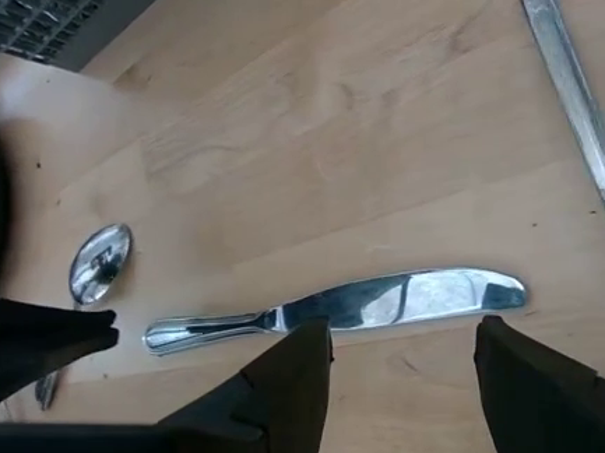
The slim silver handle located at column 597, row 130 is the destination. Which way should the knife located at column 429, row 294 be pushed: left or right?
right

In the direction the gripper is pointing, would moving 30 mm take the fingertips beyond the knife located at column 429, row 294?
no

Which vertical image direction gets the gripper out of the way of the slim silver handle located at column 597, row 130?
down

The slim silver handle located at column 597, row 130 remains still. In the picture, must the knife located at column 429, row 294 travel down or up to get to it?
up

Would the fingertips go beyond being level with the slim silver handle located at column 597, row 130 if the gripper moved 80 mm the way it points?
yes

